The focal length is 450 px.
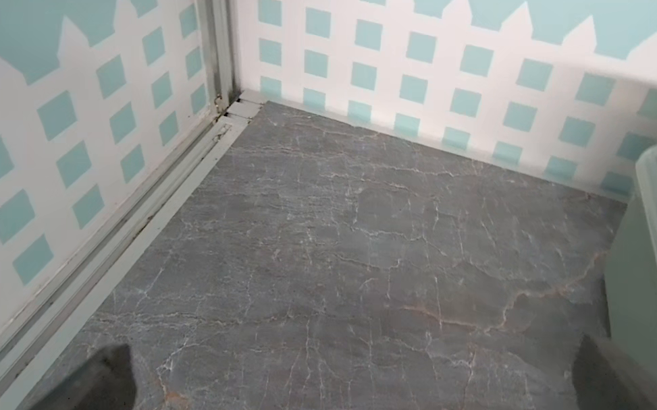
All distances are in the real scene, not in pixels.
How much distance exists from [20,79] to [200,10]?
0.707 ft

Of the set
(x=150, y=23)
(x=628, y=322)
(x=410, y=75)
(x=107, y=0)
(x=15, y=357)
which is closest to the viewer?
(x=628, y=322)

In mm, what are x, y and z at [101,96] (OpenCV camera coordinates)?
(-205, -94, 412)

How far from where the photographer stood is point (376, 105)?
534 millimetres

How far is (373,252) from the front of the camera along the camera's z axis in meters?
0.403

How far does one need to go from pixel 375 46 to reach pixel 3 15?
0.331 m

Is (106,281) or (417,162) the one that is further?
(417,162)

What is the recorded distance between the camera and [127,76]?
0.434 metres

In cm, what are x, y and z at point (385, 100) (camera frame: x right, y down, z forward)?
(6.9, -11.9, 52.5)

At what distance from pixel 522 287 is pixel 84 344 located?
1.092ft

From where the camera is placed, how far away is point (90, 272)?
0.392 m

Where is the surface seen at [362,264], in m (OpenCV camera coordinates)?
(0.030, 0.043, 0.395)

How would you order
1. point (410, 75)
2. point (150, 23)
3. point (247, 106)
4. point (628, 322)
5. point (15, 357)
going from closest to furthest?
point (628, 322)
point (15, 357)
point (150, 23)
point (410, 75)
point (247, 106)

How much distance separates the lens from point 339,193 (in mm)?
447

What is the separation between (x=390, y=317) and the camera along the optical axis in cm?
36.5

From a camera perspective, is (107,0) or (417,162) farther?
(417,162)

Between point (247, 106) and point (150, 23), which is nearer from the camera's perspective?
point (150, 23)

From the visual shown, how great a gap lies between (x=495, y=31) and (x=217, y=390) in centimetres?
37.9

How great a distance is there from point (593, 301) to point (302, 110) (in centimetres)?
33.9

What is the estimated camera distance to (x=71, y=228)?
0.437 m

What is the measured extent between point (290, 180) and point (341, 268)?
0.107 m

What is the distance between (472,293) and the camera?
0.381 m

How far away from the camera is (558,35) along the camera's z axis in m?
0.411
